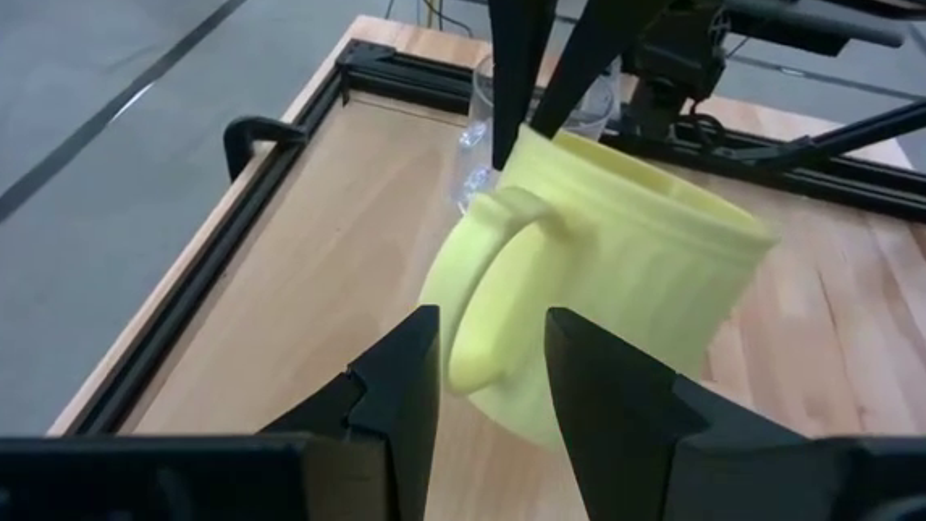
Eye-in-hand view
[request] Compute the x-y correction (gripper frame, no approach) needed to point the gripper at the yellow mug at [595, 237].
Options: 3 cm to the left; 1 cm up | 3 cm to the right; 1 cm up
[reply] 3 cm to the right; 1 cm up
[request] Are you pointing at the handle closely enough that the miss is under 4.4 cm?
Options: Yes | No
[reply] Yes
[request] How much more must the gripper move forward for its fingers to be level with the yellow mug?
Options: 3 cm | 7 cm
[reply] 3 cm
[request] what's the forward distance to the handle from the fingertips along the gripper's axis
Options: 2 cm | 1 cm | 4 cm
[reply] 2 cm
